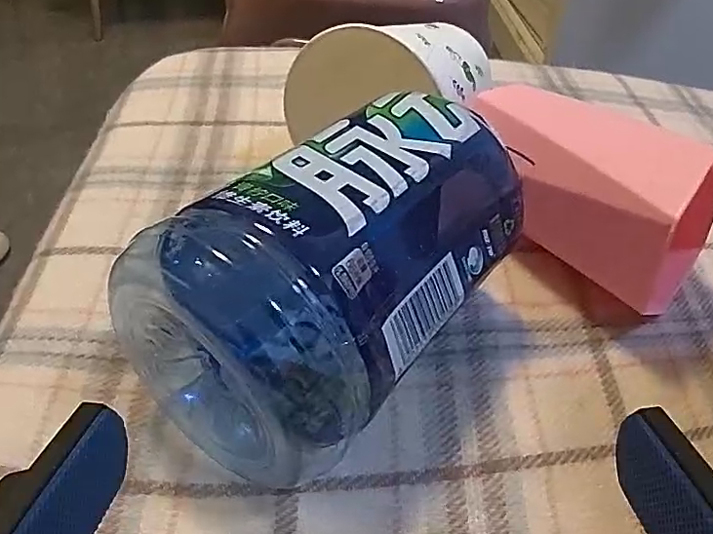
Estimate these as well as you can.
- So to get the blue bottle to the white cup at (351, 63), are we moving it closer to the camera or farther from the camera?
- Farther.
- Which way, up or down in the image, would the white cup have to slide to end up at the blue bottle?
- Down.
- Is the blue bottle too wide to go between the gripper's fingers at their full opening of 10 centimeters?
- No.
